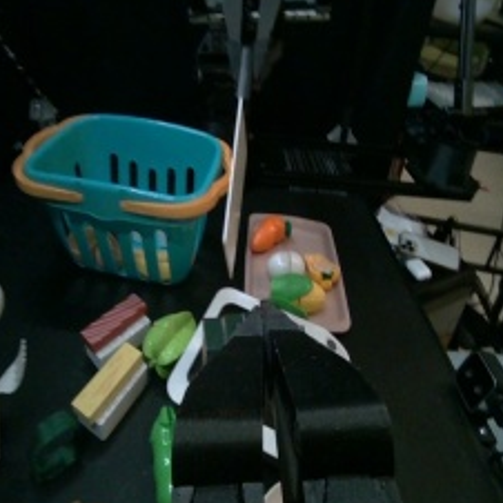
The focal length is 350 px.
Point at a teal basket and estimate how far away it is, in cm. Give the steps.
Location: (125, 196)
Endpoints: (15, 169), (206, 213)
Size in pixels = sqrt((206 - 15)^2 + (213 - 169)^2) = 196 px
True size: about 23.5 cm
Depth = focal length * true size / size in pixels = 350 * 23.5 / 196 = 42.0 cm
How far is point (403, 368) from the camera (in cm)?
45.1
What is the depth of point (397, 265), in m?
0.606
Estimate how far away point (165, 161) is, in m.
0.545
